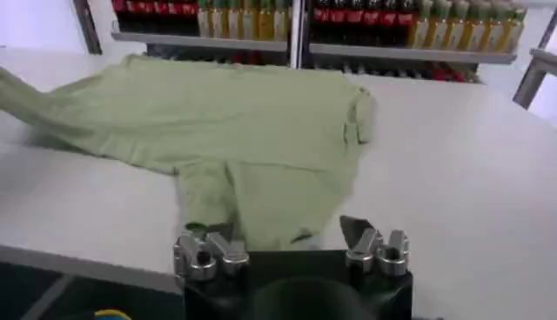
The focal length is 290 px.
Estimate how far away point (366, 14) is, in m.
1.244
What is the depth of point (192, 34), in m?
1.371
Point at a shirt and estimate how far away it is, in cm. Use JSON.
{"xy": [234, 122], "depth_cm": 43.6}
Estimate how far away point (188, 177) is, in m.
0.301
